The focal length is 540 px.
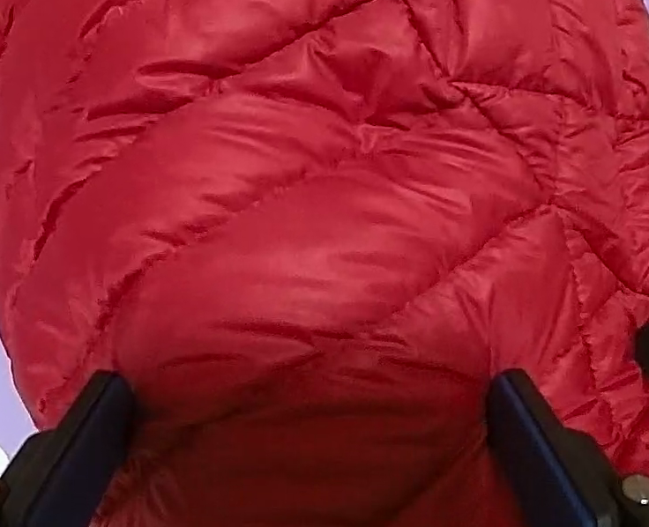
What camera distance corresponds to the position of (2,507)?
0.221ft

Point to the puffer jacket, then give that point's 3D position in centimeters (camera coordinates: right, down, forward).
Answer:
(314, 189), at (-0.2, -1.5, 10.8)

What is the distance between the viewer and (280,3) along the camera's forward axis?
115 millimetres

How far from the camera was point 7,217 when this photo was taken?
0.133 metres

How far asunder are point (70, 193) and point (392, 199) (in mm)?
75

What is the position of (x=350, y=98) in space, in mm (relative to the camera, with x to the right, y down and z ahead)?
(6, -36, 116)

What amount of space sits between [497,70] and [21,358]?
13.9 cm

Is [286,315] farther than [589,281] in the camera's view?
No

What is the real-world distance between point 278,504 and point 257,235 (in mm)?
51

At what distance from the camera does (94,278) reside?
10.9 cm

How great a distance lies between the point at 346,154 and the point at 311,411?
0.173ft

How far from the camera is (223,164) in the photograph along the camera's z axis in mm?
107

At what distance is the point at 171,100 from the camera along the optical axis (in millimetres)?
113

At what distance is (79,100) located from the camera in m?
0.120

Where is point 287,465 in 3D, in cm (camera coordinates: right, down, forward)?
(-0.7, 3.7, 9.6)

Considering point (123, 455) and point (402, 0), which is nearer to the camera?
point (123, 455)

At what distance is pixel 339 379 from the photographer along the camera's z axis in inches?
3.83
